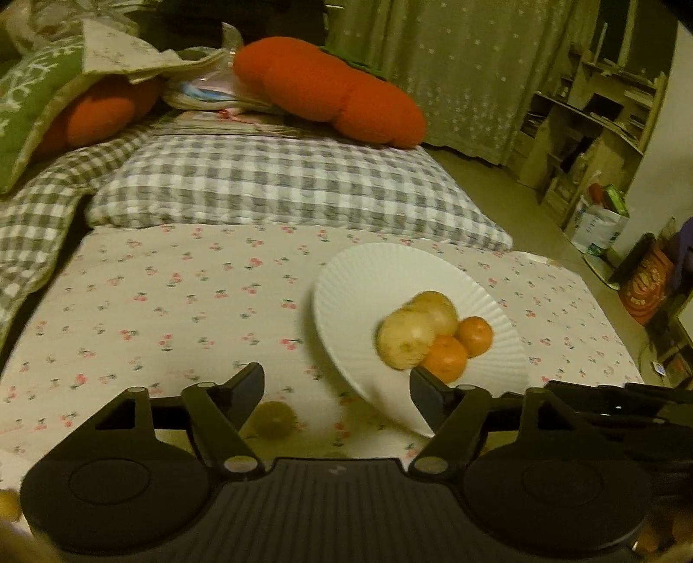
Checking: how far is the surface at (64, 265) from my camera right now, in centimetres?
27.7 cm.
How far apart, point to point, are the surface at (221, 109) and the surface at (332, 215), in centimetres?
30.3 cm.
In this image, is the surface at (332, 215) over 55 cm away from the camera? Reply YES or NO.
NO.
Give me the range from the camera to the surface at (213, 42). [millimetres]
726 mm.
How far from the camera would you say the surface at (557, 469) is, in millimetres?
49 mm.
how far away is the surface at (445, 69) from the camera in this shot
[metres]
1.537 m.
